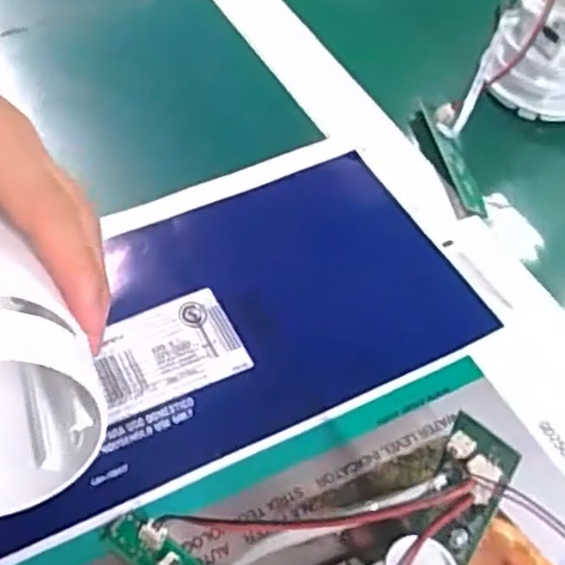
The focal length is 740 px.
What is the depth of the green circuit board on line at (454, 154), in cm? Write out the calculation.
Opposite edges: (423, 103), (473, 214)
Real size ≈ 6.3 cm
Apparent size = √((473 - 423)² + (214 - 103)²) = 122 px
Depth = focal length · real size / apparent size = 740 · 6.3 / 122 = 38.2 cm
